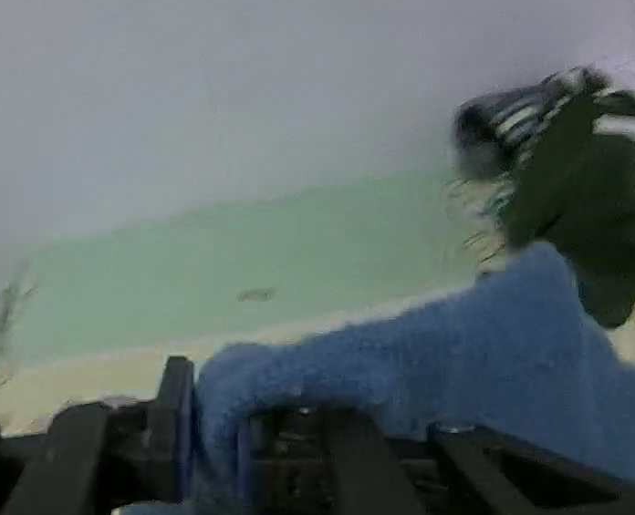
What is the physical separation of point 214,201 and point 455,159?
30.0cm

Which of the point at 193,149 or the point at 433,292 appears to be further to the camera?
the point at 193,149

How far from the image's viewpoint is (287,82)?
2.389 feet

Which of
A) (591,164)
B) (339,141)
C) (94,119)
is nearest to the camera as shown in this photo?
(591,164)

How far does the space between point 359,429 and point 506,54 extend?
30.09 inches

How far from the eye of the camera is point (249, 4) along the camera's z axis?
2.221 feet

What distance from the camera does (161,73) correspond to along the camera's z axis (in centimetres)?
68.6

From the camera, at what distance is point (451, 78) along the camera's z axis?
77.4 cm

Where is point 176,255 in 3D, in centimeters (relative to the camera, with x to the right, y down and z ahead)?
(-15.0, -0.1, 71.6)

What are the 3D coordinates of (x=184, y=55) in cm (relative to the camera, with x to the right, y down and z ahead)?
(-13.8, -21.4, 68.4)

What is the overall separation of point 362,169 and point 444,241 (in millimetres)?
152

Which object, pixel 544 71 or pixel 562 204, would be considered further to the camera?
pixel 544 71

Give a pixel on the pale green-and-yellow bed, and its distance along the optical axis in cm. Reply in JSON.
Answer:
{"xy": [200, 259], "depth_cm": 70.7}

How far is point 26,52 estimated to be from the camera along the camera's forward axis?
2.082 feet

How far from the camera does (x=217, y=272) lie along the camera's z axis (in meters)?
0.680

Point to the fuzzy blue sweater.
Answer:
(492, 377)

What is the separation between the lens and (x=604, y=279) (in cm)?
58.9

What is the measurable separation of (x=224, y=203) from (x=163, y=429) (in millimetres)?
682

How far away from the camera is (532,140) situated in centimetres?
69.3
